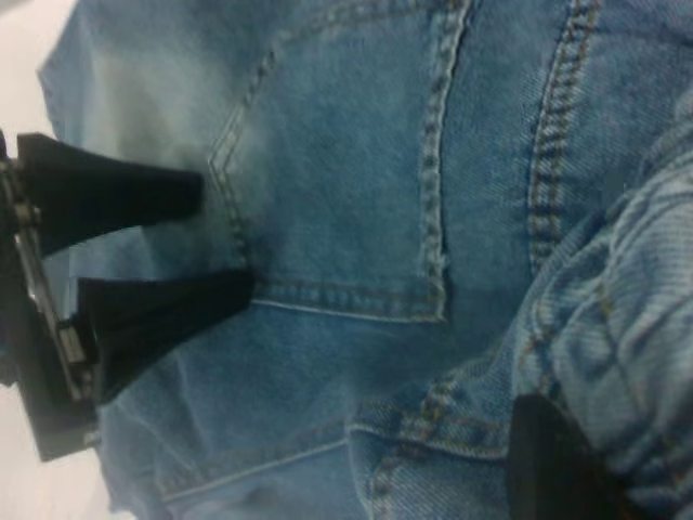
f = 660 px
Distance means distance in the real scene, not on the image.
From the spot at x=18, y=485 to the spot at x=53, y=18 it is 371 mm.
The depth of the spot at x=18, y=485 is 537 mm.
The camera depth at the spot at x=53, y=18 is 511 mm.
